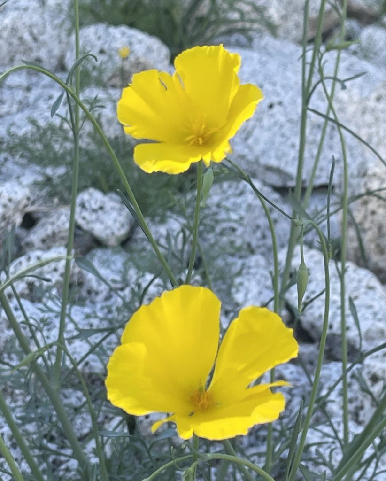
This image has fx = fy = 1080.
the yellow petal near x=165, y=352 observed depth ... 0.27m.
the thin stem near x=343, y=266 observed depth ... 0.36m.
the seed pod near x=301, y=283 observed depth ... 0.26m.
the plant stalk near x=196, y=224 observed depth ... 0.28m.
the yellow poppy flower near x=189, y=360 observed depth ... 0.27m.
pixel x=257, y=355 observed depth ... 0.26m.
